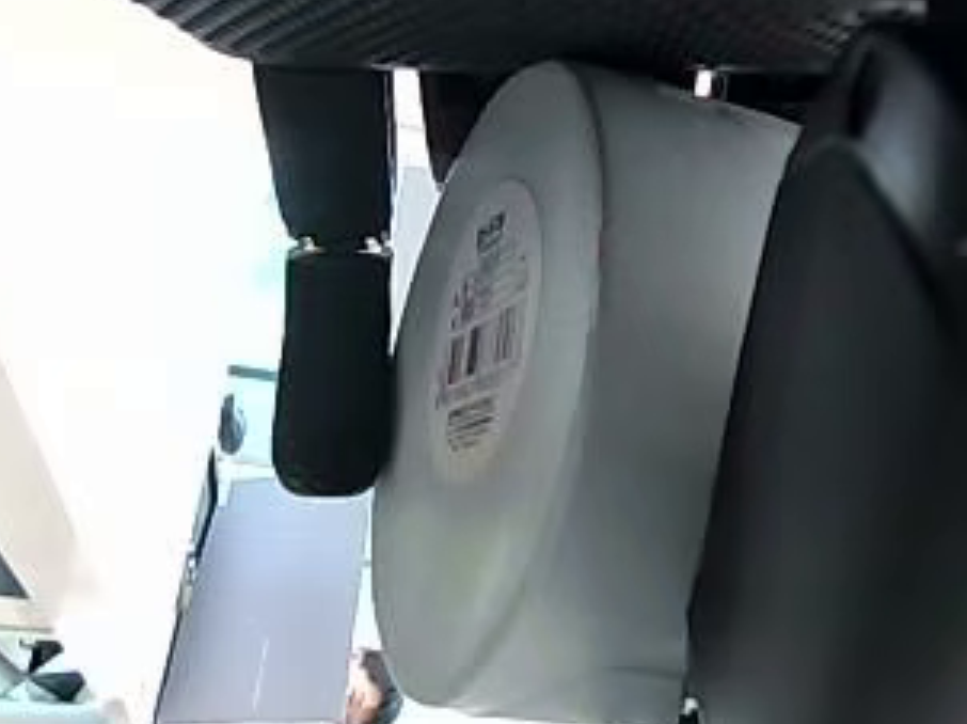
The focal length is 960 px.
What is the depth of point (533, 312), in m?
0.086
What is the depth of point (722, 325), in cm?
7.9
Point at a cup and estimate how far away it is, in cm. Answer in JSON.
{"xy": [558, 408], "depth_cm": 7.7}
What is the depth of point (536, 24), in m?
0.084
